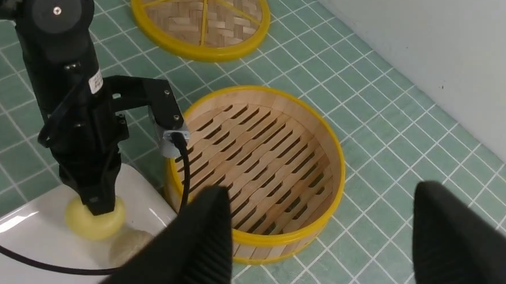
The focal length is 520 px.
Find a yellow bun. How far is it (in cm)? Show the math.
Position in the image: (93, 227)
Edge pixels: (65, 218), (124, 219)
Apparent size = sqrt((124 - 65)**2 + (219 - 218)**2) = 59 px
True size ~ 6.0 cm
Distance = focal length * true size / apparent size = 520 * 6.0 / 59 = 52.9 cm
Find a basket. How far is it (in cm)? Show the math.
Position in the image: (263, 142)
Edge pixels: (261, 87), (272, 261)
Apparent size = sqrt((272 - 261)**2 + (261 - 87)**2) = 174 px
True size ~ 23.4 cm
Distance = focal length * true size / apparent size = 520 * 23.4 / 174 = 69.9 cm
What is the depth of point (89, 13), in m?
0.42
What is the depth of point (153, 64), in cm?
78.2
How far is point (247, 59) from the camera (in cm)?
84.6
